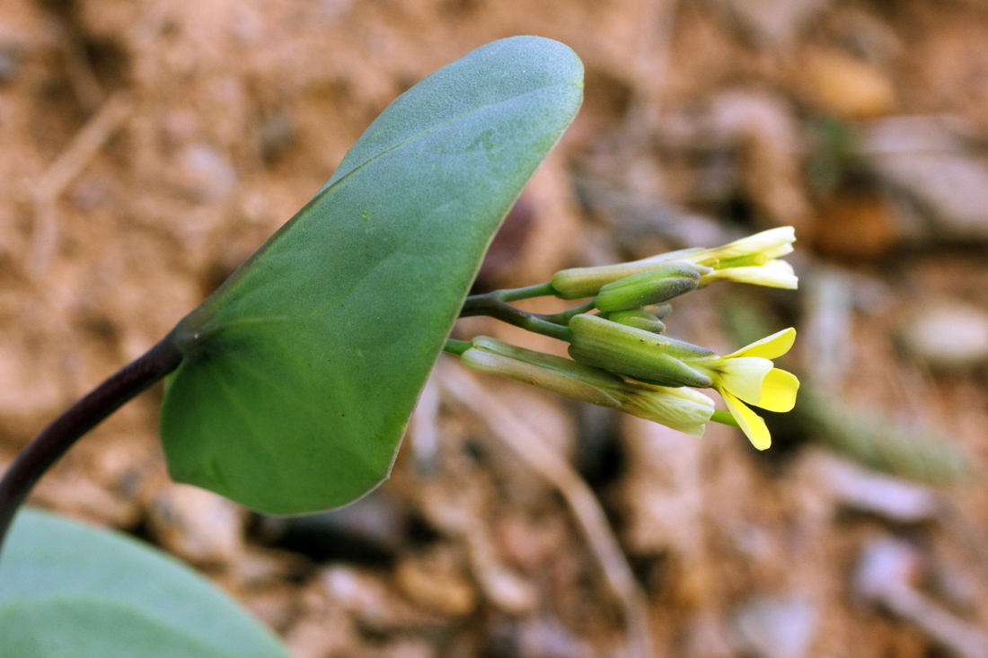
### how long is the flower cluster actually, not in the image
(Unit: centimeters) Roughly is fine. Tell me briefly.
Tip to tip, the flower cluster measures about 2 cm.

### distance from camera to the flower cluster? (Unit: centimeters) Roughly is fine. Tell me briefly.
From the lens, the flower cluster is about 7 cm away.

